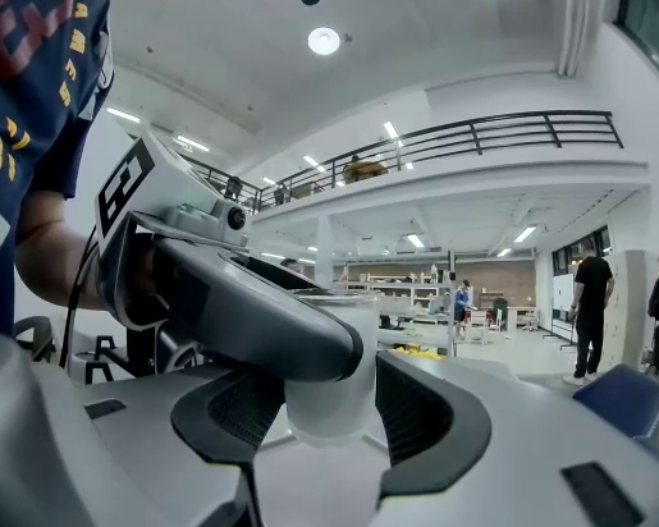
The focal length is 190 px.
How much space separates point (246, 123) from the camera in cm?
465.0

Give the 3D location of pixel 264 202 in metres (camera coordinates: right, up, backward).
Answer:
(-1.874, 1.740, -5.238)

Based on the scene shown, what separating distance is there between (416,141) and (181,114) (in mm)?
6590

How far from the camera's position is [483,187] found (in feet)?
6.601

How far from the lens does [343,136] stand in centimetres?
513.8

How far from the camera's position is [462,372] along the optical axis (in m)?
0.649

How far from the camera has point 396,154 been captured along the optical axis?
307.4 centimetres

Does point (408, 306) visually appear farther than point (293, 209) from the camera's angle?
No

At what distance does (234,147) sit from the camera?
5738 millimetres

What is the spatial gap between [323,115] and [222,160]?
4735mm

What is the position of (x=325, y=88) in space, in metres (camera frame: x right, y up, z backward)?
(-0.083, 3.921, -3.435)

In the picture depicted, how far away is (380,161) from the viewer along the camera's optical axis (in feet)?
10.604

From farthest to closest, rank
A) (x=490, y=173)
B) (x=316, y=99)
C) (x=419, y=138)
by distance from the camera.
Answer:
(x=316, y=99) > (x=419, y=138) > (x=490, y=173)

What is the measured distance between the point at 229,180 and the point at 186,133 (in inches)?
126.30

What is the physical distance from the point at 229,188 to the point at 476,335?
294.21 inches

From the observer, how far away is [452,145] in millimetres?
2381

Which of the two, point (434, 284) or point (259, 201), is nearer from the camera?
point (434, 284)

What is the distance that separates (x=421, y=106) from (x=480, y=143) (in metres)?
2.420

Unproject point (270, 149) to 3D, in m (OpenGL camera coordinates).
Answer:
(-1.801, 3.497, -5.240)

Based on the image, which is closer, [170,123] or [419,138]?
[419,138]

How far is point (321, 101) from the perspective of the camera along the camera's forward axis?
3.690 metres

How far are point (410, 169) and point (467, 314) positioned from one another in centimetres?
388.1

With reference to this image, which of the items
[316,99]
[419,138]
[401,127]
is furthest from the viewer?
[401,127]
